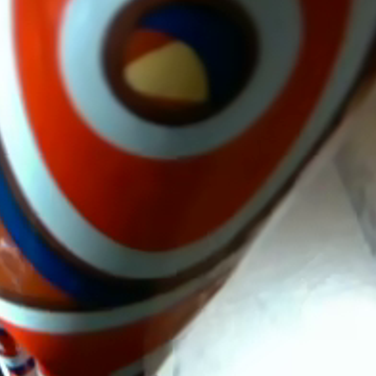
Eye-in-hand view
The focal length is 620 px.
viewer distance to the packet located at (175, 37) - 4.5cm
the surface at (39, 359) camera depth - 6.2cm
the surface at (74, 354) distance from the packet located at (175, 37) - 3.3cm
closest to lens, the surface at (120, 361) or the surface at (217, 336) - the surface at (120, 361)
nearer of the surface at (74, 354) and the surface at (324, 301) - the surface at (74, 354)
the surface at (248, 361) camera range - 18.0cm
